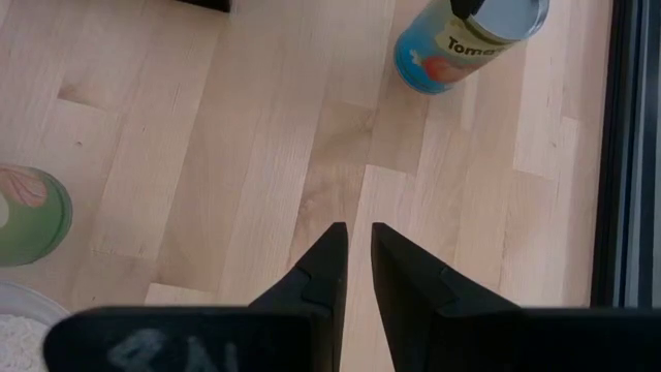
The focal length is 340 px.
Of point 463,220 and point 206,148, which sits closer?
point 206,148

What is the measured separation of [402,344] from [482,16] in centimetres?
20.7

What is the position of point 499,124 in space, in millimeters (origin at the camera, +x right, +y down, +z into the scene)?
(159, -57, 314)

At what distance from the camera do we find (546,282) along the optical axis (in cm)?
30.6

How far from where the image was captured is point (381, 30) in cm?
29.9

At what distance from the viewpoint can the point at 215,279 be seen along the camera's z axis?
0.246 meters

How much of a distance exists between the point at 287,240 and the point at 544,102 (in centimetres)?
28.3

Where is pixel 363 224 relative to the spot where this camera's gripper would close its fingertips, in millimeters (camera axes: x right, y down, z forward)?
(16, 14, 166)

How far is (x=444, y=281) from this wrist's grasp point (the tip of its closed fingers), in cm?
4.3

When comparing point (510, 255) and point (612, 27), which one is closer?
point (510, 255)

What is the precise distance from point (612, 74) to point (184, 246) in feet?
1.451

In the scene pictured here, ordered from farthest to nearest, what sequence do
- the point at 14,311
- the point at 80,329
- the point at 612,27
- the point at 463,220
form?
the point at 612,27 → the point at 463,220 → the point at 14,311 → the point at 80,329

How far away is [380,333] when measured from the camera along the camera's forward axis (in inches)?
10.55

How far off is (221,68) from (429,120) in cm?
18.2

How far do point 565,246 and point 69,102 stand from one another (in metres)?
0.435

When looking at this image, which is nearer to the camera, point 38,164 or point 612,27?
point 38,164

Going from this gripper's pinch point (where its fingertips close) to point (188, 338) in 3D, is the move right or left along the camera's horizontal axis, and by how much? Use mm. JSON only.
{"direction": "left", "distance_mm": 25}

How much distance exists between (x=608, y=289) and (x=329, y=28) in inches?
13.67

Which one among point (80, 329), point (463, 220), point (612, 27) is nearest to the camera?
point (80, 329)

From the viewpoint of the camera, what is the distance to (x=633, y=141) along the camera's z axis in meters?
0.323

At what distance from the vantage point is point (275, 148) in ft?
0.876

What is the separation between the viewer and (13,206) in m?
0.180

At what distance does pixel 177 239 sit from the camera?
0.800 ft

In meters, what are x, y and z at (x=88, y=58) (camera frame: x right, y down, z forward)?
(-0.180, -0.094, 0.245)

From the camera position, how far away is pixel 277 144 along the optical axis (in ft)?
0.878

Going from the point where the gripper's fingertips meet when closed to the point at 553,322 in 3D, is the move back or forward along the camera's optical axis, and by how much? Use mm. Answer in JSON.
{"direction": "back", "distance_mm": 75}

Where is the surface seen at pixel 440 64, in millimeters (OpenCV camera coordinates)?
(83, -91, 252)
